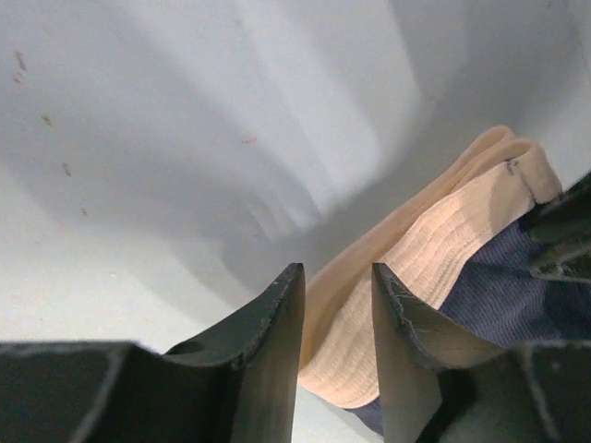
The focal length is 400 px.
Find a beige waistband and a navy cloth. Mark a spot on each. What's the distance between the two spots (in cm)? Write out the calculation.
Beige waistband: at (500, 179), depth ≈ 15.6 cm
Navy cloth: at (510, 306), depth ≈ 18.7 cm
Offset across the image ≈ 6.0 cm
Depth offset = 18.7 - 15.6 = 3.1 cm
Total distance = sqrt(offset across the image^2 + depth offset^2) = sqrt(6.0^2 + 3.1^2) = 6.8 cm
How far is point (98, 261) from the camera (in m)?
0.138
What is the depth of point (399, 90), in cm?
14.9
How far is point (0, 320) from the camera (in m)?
0.135
